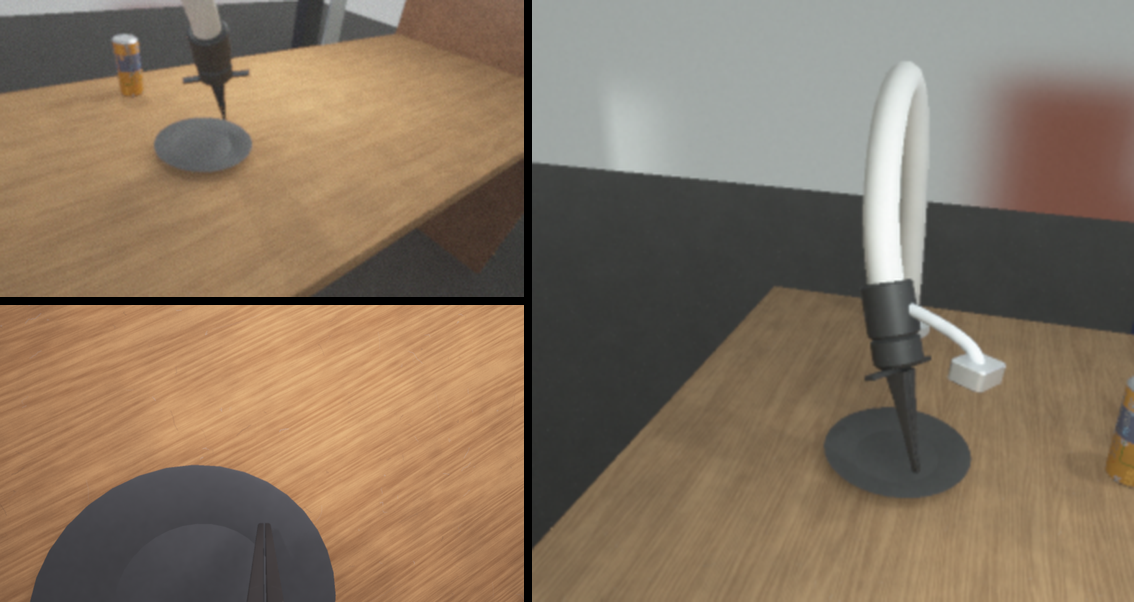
Less than 0.14 m from the camera: is that where the spot at (399, 433) is? Reply YES or NO.
NO
Estimate how far from the lens the spot at (428, 346) is.
I'd estimate 0.19 m.
Camera-to-spot at (216, 451) range?
0.16 m from the camera.
Is it the spot at (58, 459) or the spot at (354, 337) that's farther from the camera?
That's the spot at (354, 337).
What's the distance to the spot at (194, 520) from the camera position?
Depth: 0.15 m.
Could you check if the spot at (289, 512) is closer to the camera than 0.09 m? Reply YES or NO.
NO
I'm wondering how far the spot at (58, 459) is from the spot at (289, 512).
0.15 m
